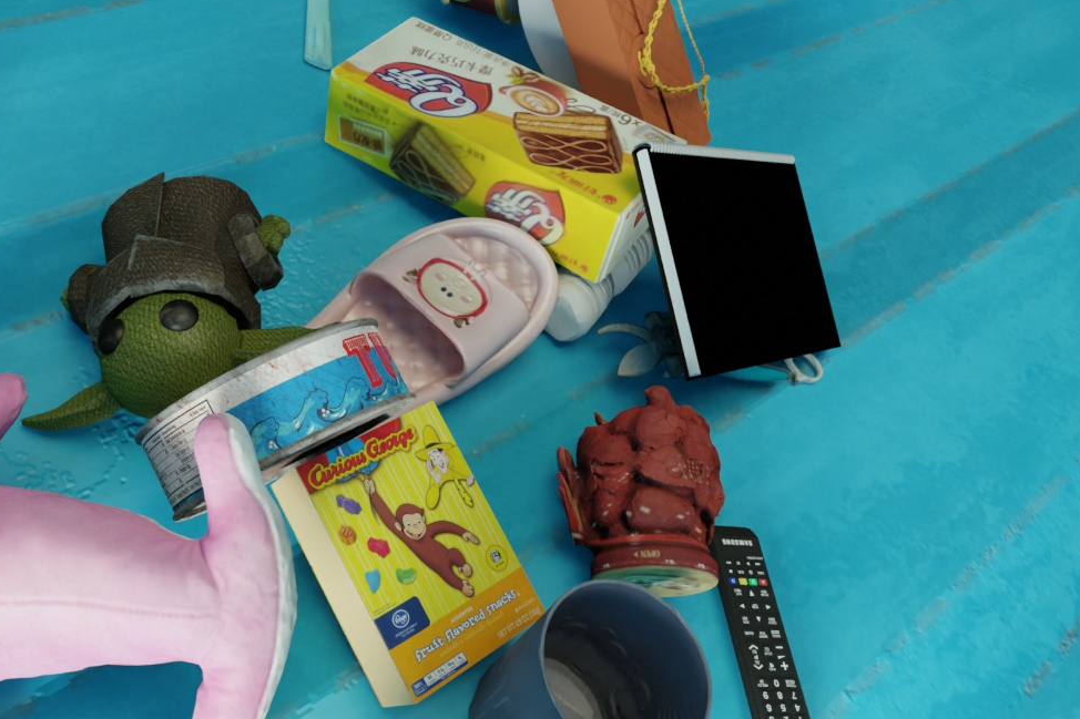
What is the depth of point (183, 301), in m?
0.520
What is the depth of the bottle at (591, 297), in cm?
71.4
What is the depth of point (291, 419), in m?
0.474
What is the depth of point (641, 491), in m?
0.539
